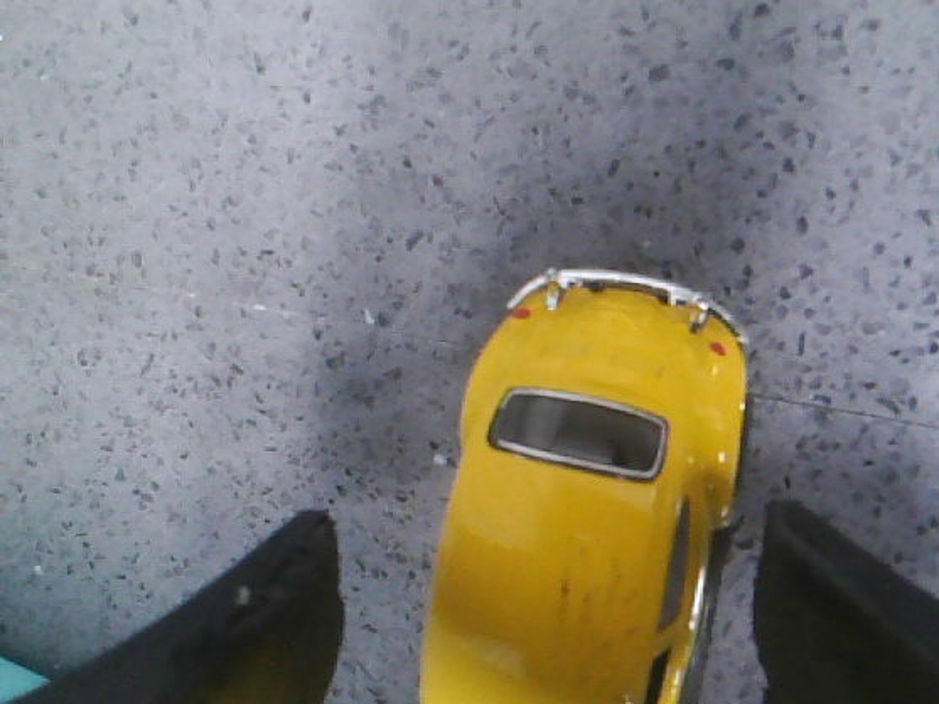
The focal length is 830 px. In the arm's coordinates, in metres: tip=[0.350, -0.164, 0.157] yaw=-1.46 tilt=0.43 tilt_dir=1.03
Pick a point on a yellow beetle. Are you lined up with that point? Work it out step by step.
Yellow beetle: at (604, 411)
Where the gripper would land: (540, 604)
Gap right in the image: about 0.006 m
Gap up in the image: about 0.026 m
Image right, in the arm's axes = (cos(yaw), sin(yaw)) = (cos(-1.46), sin(-1.46)) = (0.111, -0.994)
Image up, in the arm's axes = (-sin(yaw), cos(yaw)) = (0.994, 0.111)
Move = gap right * image right + gap up * image up = 0.006 * (0.111, -0.994) + 0.026 * (0.994, 0.111) = (0.027, -0.003) m
New position = tip + move = (0.350, -0.164) + (0.027, -0.003) = (0.377, -0.167) m
Length of the move = sqrt(0.027^2 + (-0.003)^2) = 0.027 m
Lined up (within 0.02 m)? 0.027 >= 0.02, so no
